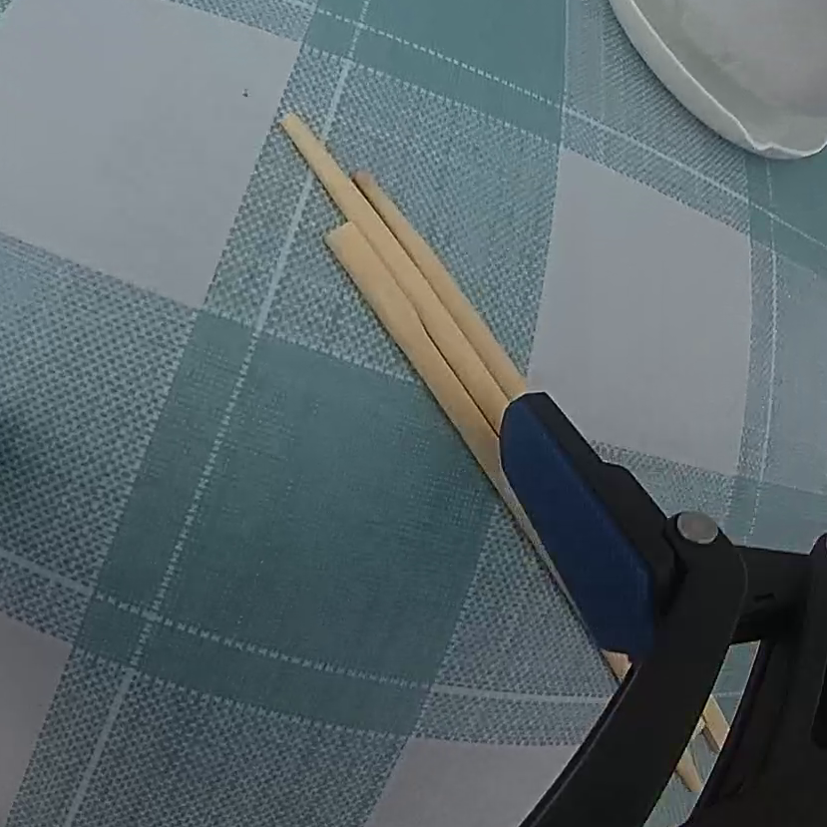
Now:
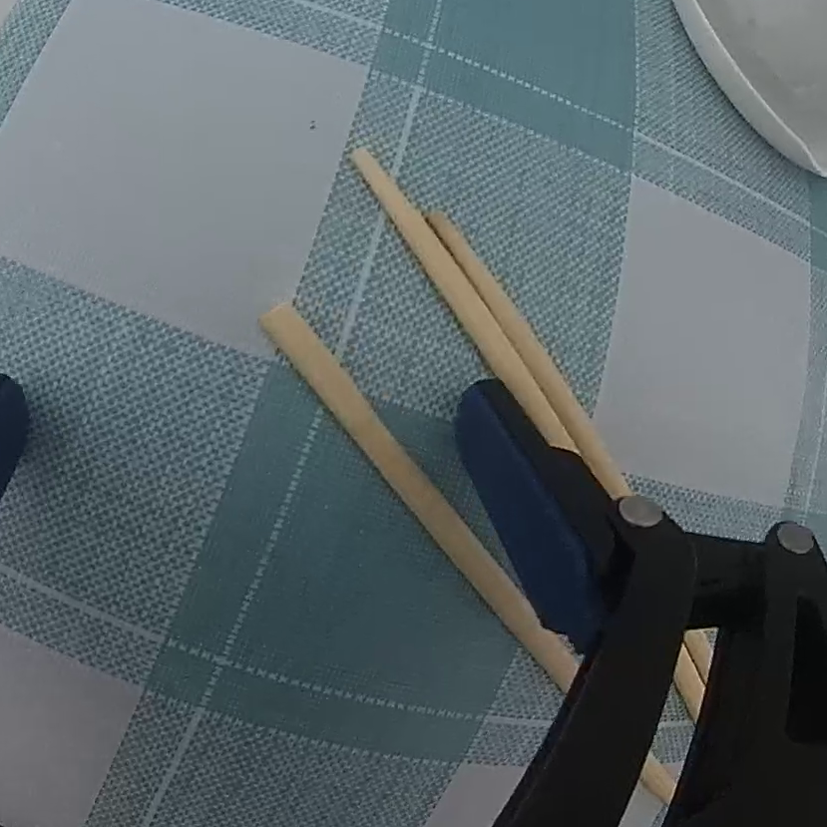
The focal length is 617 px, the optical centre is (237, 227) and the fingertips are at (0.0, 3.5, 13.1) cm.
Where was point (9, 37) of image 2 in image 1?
out of view
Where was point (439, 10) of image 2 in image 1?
out of view
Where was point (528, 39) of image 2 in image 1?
[457, 22]
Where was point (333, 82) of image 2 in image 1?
[266, 56]
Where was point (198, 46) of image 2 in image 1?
[145, 22]
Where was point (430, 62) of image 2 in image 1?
[361, 39]
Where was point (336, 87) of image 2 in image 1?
[268, 60]
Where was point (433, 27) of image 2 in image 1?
[365, 9]
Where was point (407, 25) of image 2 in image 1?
[340, 6]
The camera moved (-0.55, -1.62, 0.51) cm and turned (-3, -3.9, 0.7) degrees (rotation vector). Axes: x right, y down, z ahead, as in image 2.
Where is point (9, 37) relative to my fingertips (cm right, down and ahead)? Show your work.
In image 1: out of view, so can't triangulate
Depth ≈ 13.9 cm
Right of the camera ≈ -5.6 cm
Down from the camera ≈ -4.7 cm
Offset = (right, down, depth) - fingertips = (-5.6, -4.7, 13.9) - (0.0, 3.5, 13.1) = (-5.6, -8.2, 0.8) cm
Between the fingers? no
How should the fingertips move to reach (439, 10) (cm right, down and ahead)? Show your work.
In image 1: out of view, so can't triangulate
Depth ≈ 14.3 cm
Right of the camera ≈ 5.1 cm
Down from the camera ≈ -5.5 cm
Offset = (right, down, depth) - fingertips = (5.1, -5.5, 14.3) - (0.0, 3.5, 13.1) = (5.1, -9.0, 1.2) cm
Between the fingers? no
